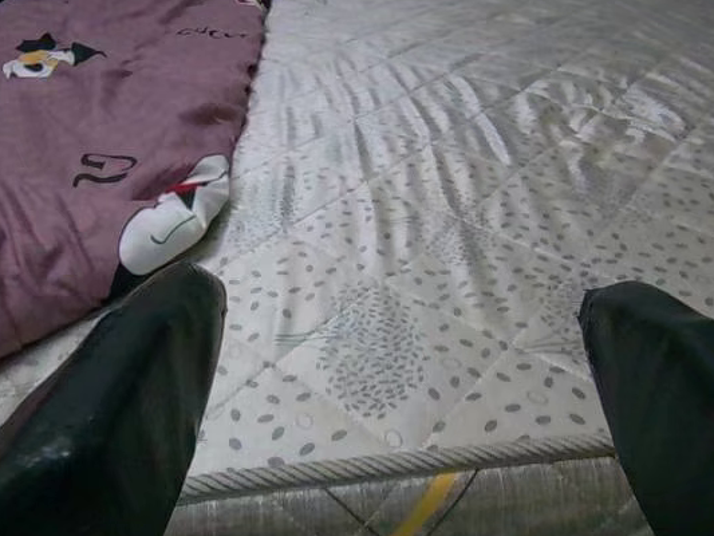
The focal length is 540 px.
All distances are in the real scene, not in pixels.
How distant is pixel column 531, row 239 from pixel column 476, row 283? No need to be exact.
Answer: roughly 74 mm
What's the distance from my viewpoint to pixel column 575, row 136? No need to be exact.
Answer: I'd estimate 570 mm.
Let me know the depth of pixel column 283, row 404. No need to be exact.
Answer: Depth: 303 mm.
